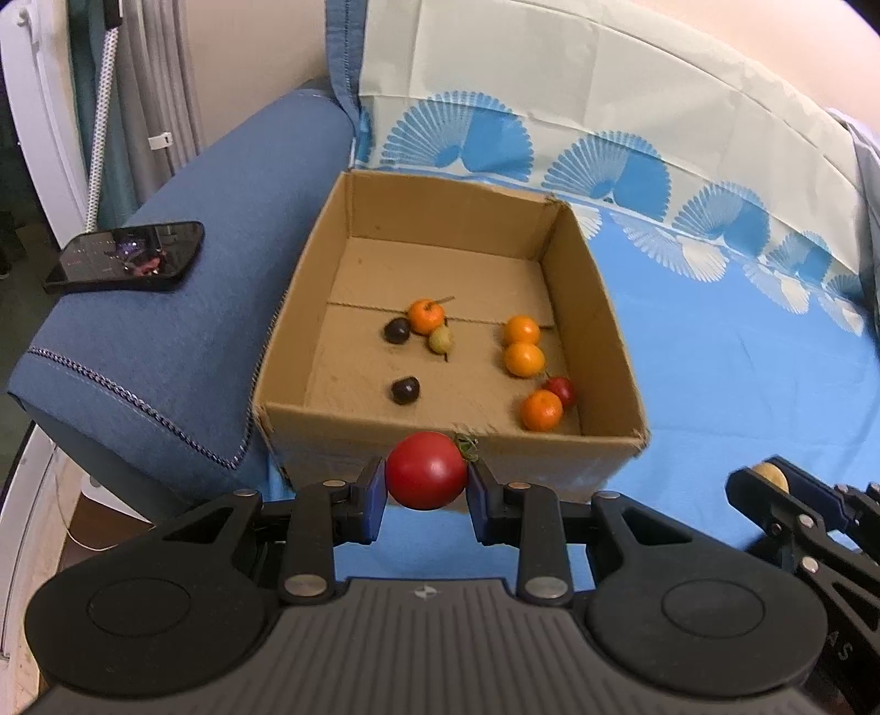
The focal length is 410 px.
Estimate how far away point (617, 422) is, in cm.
31.5
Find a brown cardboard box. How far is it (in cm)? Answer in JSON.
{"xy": [392, 239], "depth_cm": 53.1}
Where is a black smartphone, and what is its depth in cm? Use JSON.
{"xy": [136, 257], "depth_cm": 26.7}
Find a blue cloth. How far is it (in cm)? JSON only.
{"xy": [142, 383], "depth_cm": 23.5}
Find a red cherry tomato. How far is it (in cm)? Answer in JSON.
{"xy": [426, 470], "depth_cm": 13.6}
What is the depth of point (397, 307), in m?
0.461
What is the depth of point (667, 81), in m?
0.517
